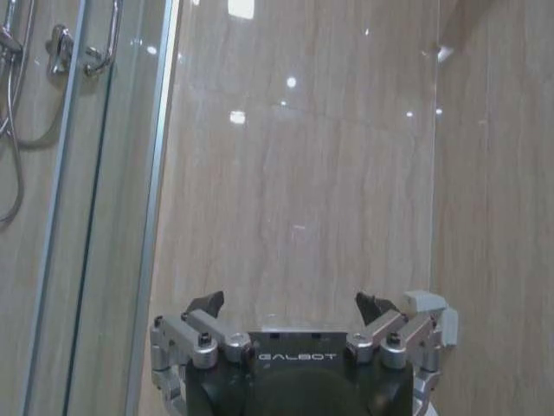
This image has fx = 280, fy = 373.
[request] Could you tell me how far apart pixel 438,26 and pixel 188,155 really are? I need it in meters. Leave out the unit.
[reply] 1.131
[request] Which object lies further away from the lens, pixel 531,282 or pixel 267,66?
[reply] pixel 267,66
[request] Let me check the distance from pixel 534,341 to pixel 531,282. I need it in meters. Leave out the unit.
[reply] 0.111
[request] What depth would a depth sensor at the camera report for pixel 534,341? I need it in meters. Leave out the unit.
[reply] 0.705
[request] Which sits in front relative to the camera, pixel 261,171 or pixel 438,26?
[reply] pixel 261,171
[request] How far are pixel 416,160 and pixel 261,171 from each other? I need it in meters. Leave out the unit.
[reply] 0.634
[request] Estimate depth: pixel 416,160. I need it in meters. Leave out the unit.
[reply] 1.136
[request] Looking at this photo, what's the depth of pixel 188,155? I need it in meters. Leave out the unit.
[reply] 0.989
